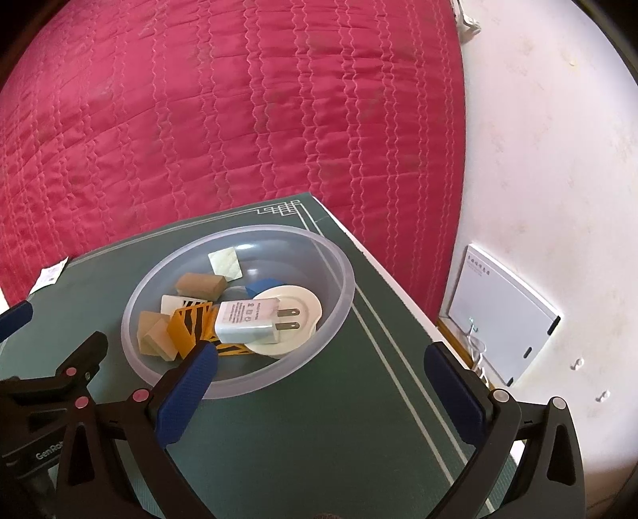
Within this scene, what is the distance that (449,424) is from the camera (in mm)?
120

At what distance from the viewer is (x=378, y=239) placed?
2.064 feet

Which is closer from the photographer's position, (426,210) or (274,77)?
(274,77)

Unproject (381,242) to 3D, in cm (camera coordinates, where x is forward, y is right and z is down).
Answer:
(63.7, 16.5, -7.2)

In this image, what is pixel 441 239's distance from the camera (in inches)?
27.95

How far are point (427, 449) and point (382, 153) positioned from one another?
1.861 feet

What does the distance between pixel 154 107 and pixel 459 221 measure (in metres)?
0.896

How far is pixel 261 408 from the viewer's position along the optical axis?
0.145 m

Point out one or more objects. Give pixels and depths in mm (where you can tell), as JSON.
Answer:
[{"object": "clear plastic bowl", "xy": [339, 272]}, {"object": "white USB charger", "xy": [247, 321], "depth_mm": 155}, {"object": "green mat", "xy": [359, 419], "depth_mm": 135}, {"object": "white round lid", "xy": [302, 318], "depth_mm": 180}, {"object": "blue block", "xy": [259, 286], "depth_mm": 221}, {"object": "white wall panel", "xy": [503, 311], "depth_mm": 588}]

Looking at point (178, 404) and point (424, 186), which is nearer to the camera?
point (178, 404)

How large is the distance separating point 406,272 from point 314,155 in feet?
1.467

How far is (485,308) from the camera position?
66.7cm

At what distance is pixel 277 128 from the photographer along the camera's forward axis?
434mm

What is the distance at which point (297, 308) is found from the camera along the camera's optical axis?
189 mm

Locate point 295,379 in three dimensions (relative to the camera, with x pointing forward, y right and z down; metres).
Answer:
(0.164, -0.017, 0.078)

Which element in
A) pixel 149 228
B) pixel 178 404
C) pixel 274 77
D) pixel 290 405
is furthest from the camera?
pixel 149 228

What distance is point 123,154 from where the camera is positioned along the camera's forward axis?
1.139ft

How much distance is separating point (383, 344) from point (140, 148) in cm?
54.6
